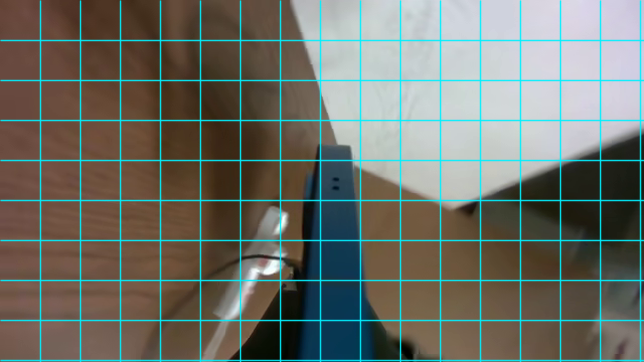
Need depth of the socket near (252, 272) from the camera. 0.553 m
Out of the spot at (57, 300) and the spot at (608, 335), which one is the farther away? the spot at (608, 335)
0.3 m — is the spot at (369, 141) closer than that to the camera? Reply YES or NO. NO
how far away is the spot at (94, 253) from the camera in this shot 0.244 m
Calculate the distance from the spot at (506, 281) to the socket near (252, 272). 0.671 m
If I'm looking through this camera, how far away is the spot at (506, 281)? 0.844 m
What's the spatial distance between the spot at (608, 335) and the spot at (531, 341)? 2.337 m
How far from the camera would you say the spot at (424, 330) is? 0.855 m
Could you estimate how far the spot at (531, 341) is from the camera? 0.804 m
